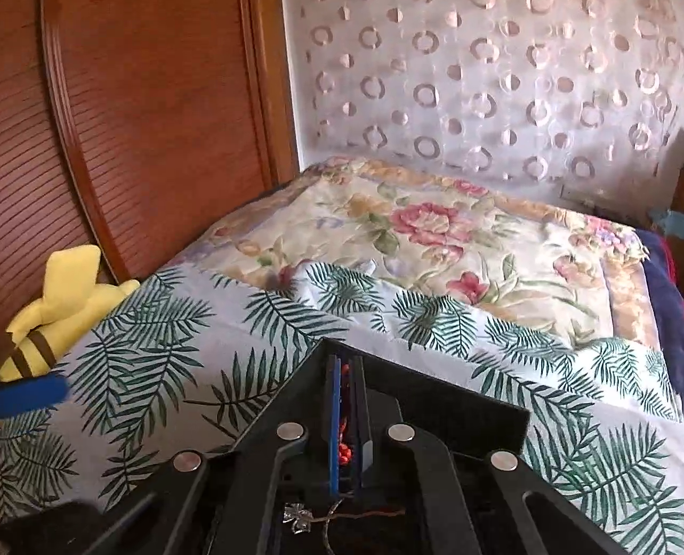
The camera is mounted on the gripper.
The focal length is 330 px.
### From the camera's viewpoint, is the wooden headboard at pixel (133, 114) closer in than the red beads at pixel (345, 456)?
No.

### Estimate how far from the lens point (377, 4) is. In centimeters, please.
139.2 centimeters.

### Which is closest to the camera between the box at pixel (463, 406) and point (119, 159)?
The box at pixel (463, 406).

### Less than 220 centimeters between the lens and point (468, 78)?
Yes.

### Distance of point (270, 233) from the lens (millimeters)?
894 millimeters.

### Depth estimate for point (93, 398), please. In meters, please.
0.224 meters.

